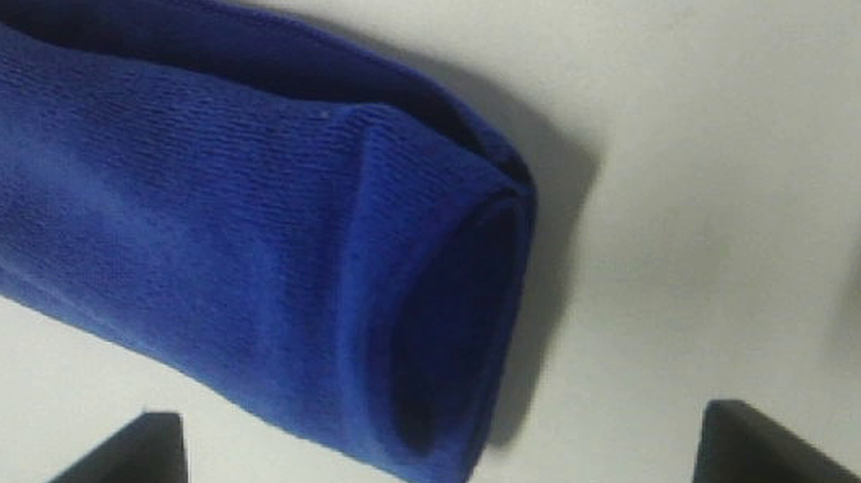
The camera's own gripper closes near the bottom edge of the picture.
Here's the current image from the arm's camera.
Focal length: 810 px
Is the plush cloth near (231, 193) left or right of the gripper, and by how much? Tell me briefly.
Close to 3.9 cm to the left.

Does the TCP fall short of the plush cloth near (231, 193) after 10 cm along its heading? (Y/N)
N.

